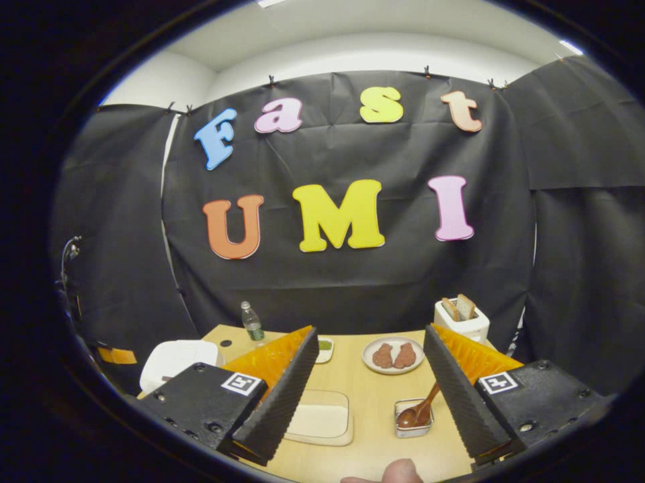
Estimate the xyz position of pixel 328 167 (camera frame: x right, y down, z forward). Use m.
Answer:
(0.016, -0.354, 0.870)

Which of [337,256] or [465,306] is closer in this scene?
[465,306]

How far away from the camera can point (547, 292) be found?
53.5cm

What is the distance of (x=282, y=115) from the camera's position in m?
0.890

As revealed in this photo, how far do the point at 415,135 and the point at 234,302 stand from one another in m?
1.213

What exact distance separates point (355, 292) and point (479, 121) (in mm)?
1141

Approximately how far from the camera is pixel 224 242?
0.946 metres

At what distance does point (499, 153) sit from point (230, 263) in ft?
4.659

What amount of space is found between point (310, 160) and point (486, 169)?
797 millimetres

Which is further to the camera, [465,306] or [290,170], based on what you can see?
[290,170]

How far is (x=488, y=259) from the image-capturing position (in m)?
0.743

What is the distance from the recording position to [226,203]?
0.932 metres

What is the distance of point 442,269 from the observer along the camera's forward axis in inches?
31.37

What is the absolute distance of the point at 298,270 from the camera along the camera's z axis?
2.998ft

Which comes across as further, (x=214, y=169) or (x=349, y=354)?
(x=214, y=169)

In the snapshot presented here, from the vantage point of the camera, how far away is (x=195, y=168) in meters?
0.930

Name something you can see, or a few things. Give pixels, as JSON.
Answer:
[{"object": "bench", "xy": [371, 456]}]

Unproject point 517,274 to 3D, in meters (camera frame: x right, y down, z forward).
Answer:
(0.897, 0.173, 0.696)
